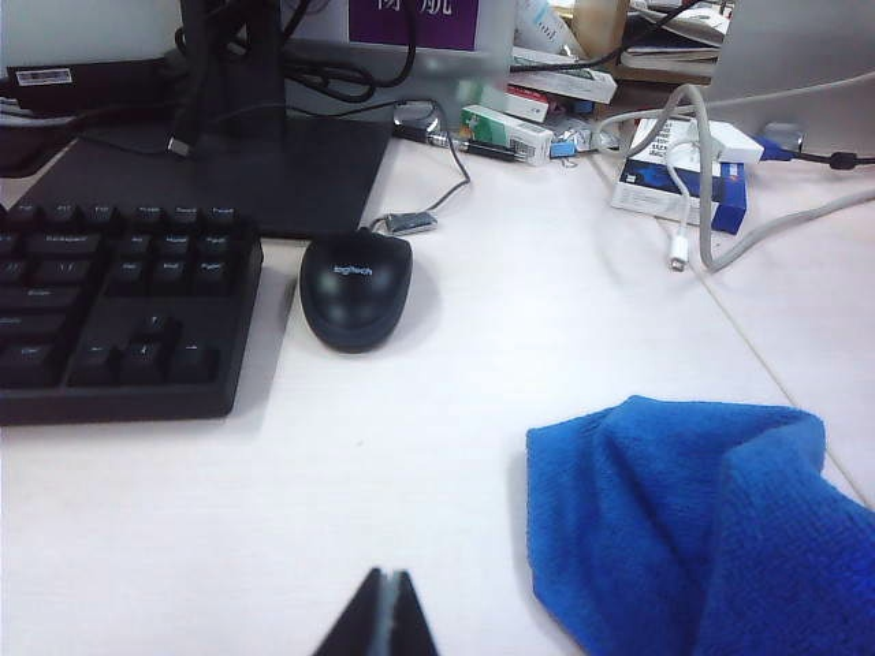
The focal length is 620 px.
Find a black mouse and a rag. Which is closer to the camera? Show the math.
Black mouse: at (357, 286), depth ~ 32.3 cm
Rag: at (697, 525), depth ~ 22.2 cm
Compare the depths: 22.2 < 32.3
Closer to the camera: rag
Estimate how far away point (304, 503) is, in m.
0.250
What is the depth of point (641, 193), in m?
0.482
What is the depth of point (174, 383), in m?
0.268
